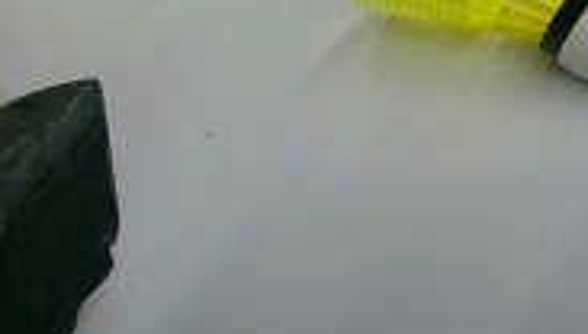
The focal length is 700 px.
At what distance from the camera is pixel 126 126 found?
221 mm

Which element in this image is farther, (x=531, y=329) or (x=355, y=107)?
(x=355, y=107)

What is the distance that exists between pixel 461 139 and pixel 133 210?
0.301ft

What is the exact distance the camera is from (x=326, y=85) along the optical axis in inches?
8.43

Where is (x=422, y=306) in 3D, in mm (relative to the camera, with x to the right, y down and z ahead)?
(29, 31, 156)

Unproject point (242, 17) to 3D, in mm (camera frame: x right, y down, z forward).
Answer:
(-18, -53, 249)

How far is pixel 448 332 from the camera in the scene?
0.492 feet

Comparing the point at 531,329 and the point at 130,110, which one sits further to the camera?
the point at 130,110

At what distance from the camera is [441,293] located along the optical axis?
0.514 ft

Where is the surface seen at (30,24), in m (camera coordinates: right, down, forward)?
(-0.102, -0.056, 0.278)

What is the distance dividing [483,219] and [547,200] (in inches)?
0.66

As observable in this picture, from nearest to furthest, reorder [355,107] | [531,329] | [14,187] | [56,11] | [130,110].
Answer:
[14,187], [531,329], [355,107], [130,110], [56,11]

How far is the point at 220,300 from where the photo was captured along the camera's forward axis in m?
0.169

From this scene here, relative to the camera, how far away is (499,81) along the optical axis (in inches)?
7.83

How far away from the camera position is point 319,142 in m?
0.198

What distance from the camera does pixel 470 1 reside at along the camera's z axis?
7.66 inches

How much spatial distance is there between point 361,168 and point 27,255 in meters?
0.120

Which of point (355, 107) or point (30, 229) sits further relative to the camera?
point (355, 107)

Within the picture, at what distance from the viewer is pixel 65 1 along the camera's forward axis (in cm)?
28.4

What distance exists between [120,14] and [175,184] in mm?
98

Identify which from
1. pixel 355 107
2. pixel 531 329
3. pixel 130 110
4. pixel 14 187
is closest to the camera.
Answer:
pixel 14 187

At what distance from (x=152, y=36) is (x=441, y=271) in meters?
0.144

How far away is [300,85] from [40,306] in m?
0.146
